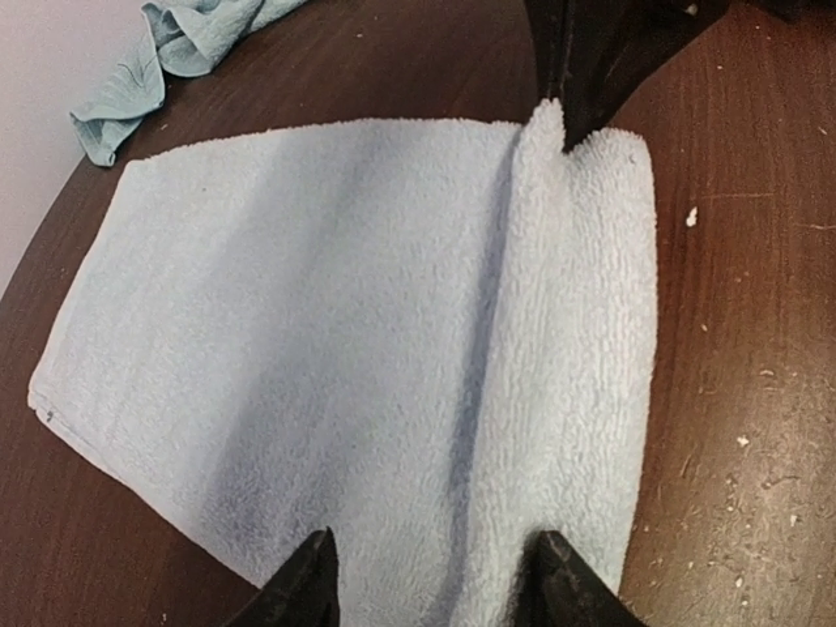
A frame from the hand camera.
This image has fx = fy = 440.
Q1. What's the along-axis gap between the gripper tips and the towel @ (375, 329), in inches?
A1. 2.4

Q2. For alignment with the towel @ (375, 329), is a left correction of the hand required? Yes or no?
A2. yes

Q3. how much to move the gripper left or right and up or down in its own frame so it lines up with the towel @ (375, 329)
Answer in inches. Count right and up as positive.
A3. [-0.7, 1.2]

